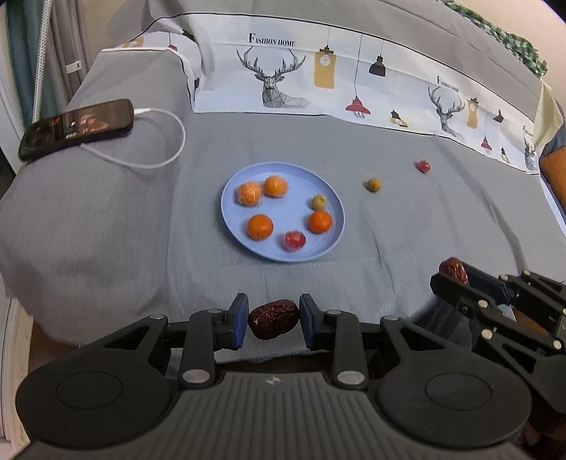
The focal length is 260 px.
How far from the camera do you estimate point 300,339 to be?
0.33 meters

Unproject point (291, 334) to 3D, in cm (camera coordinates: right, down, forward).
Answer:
(2.1, 13.1, 33.4)

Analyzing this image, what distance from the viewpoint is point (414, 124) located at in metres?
0.69

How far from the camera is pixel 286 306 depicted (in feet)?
0.44

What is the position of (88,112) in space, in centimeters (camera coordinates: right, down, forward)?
(-25.0, -16.4, 25.5)

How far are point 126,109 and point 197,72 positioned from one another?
13.90 inches

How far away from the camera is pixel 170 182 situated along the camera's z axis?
0.38m

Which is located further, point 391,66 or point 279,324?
point 391,66

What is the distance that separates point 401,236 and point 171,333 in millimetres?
448

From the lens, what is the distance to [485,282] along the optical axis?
14.7cm

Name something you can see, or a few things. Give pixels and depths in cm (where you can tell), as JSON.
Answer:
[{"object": "phone", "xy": [76, 127], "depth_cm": 23.6}, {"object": "dark red date", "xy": [273, 318], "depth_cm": 13.1}, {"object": "small yellow-green fruit", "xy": [319, 202], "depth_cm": 43.3}, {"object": "small red fruit", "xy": [423, 166], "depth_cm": 56.6}, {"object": "printed pillow", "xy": [553, 171]}, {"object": "red wrapped fruit", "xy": [294, 241], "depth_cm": 37.9}]

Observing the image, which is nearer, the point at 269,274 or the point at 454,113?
the point at 269,274

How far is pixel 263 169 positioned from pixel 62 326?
0.39 metres

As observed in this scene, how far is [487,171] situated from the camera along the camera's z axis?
2.148ft

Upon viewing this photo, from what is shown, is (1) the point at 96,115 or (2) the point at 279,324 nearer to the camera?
(2) the point at 279,324

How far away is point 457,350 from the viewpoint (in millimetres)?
62

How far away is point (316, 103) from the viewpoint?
0.64 metres

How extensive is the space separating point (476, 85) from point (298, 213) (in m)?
0.90
